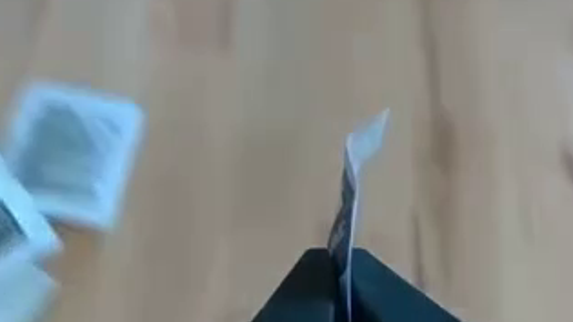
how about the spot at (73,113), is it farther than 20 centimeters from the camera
yes
